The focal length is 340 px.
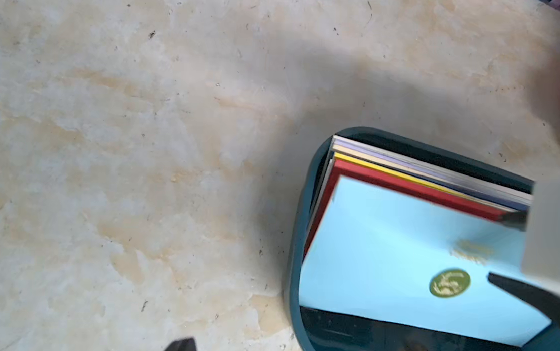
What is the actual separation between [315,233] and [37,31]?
0.908 feet

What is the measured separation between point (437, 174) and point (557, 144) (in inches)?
12.31

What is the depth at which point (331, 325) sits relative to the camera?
0.26m

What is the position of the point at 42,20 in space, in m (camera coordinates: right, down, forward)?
(-0.197, -0.122, 0.293)

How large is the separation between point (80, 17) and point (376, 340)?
353mm

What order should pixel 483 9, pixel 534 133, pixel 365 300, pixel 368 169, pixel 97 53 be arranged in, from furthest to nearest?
pixel 483 9, pixel 534 133, pixel 97 53, pixel 365 300, pixel 368 169

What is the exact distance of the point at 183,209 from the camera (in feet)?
0.89

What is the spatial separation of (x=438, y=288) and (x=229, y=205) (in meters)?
0.17

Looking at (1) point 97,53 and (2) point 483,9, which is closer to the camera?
(1) point 97,53

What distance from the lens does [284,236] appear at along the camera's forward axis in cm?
28.1

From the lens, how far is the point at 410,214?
0.19 metres

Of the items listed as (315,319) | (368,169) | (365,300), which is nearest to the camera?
(368,169)

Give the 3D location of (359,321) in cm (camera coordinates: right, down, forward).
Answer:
(6.3, 10.7, 26.3)

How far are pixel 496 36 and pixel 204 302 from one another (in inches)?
17.90

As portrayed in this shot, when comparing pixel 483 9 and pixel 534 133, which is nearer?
pixel 534 133

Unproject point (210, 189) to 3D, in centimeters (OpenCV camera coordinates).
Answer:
(-5.6, 1.0, 27.9)

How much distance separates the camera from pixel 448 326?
25.4 centimetres

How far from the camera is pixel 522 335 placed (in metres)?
0.26

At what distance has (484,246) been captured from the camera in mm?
203

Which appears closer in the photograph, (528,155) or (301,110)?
(301,110)

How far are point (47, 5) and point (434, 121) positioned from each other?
0.38 m

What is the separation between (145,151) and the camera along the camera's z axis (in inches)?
10.92

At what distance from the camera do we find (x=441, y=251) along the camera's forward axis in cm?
20.5
